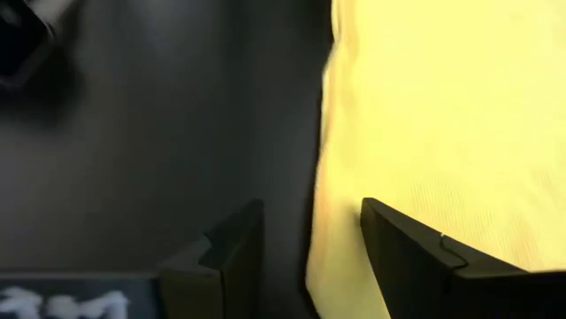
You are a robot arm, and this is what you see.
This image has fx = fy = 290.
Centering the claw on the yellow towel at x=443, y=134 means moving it 7.0 centimetres right and 1.7 centimetres up.
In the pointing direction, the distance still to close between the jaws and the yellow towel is 4.5 centimetres.
